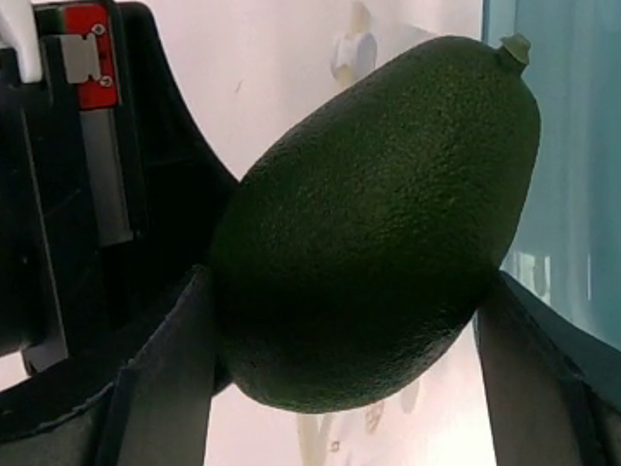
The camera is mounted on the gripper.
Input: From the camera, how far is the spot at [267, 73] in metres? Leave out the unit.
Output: 0.416
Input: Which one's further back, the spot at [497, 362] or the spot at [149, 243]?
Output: spot at [149, 243]
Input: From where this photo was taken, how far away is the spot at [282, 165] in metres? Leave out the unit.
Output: 0.129
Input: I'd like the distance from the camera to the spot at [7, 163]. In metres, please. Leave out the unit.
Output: 0.138
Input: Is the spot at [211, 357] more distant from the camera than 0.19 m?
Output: no
